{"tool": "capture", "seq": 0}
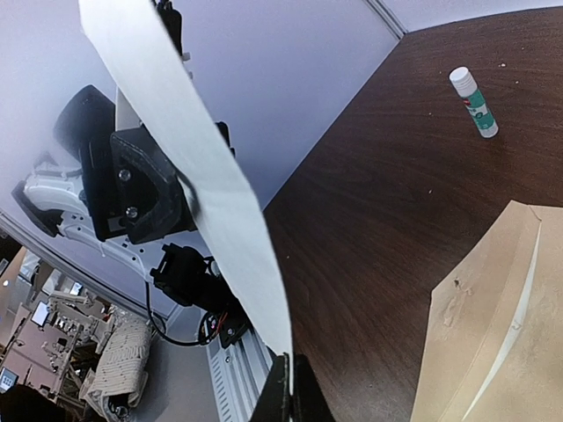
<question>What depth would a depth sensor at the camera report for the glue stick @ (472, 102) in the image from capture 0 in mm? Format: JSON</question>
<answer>{"estimate_mm": 262}</answer>
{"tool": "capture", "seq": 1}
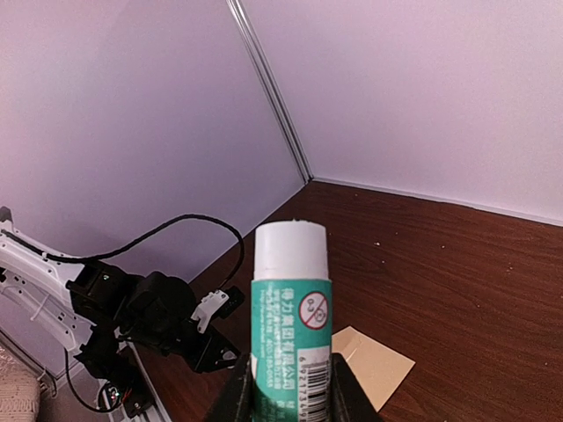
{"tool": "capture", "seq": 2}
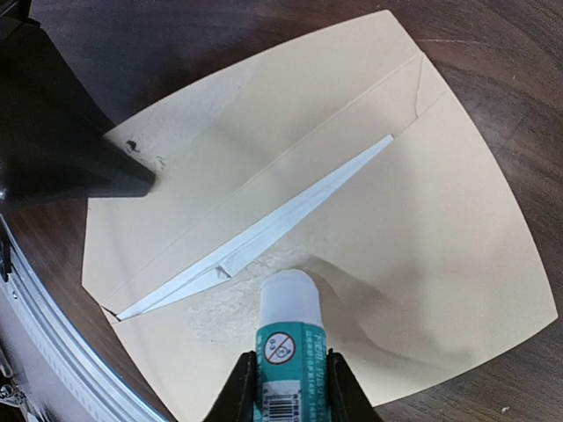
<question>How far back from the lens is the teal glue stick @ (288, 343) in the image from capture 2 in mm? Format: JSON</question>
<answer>{"estimate_mm": 80}</answer>
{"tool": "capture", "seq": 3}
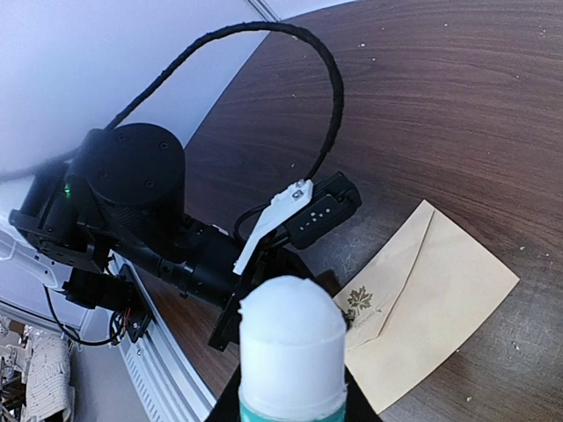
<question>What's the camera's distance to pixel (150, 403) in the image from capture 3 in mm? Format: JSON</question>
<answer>{"estimate_mm": 337}</answer>
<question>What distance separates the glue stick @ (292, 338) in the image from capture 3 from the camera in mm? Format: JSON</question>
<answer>{"estimate_mm": 52}</answer>
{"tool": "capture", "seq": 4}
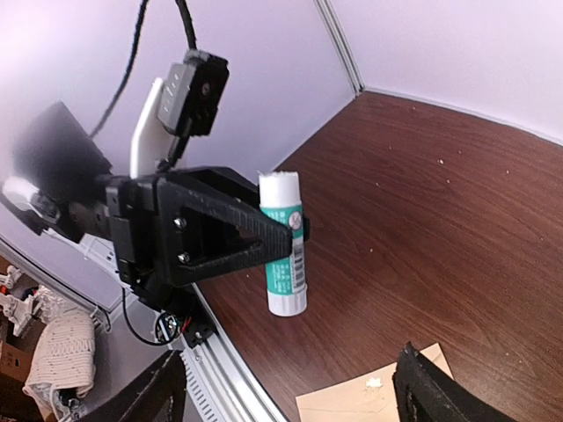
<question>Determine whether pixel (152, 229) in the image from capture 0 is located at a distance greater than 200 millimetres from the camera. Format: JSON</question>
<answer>{"estimate": false}</answer>
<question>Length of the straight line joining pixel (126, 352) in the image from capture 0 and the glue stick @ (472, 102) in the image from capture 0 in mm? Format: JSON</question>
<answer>{"estimate_mm": 832}</answer>
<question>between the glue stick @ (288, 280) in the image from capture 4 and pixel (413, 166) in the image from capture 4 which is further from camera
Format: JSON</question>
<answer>{"estimate": "pixel (413, 166) in the image from capture 4"}</answer>
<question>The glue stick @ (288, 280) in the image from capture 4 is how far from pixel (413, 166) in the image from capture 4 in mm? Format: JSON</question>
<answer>{"estimate_mm": 492}</answer>
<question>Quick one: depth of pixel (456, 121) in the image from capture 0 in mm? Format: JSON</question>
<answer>{"estimate_mm": 343}</answer>
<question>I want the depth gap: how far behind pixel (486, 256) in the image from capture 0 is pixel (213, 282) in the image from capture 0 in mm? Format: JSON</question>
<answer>{"estimate_mm": 266}</answer>
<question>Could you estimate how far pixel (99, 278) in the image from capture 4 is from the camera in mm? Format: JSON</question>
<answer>{"estimate_mm": 659}</answer>
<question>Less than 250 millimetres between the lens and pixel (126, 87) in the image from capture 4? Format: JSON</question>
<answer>{"estimate": false}</answer>
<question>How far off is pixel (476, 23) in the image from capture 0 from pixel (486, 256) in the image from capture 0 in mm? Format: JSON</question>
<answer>{"estimate_mm": 490}</answer>
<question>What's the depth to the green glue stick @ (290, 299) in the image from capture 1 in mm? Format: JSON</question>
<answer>{"estimate_mm": 73}</answer>
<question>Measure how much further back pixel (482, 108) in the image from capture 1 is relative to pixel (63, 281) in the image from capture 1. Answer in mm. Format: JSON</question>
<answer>{"estimate_mm": 149}</answer>
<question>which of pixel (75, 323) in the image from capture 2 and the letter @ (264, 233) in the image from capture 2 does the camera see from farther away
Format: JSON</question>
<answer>{"estimate": "pixel (75, 323) in the image from capture 2"}</answer>
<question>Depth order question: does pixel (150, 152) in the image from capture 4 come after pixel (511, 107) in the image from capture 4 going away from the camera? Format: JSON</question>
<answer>{"estimate": false}</answer>
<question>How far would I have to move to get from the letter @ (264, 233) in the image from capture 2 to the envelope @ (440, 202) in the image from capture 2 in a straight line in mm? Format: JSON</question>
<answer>{"estimate_mm": 65}</answer>
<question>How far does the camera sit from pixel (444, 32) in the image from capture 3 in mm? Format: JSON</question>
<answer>{"estimate_mm": 323}</answer>
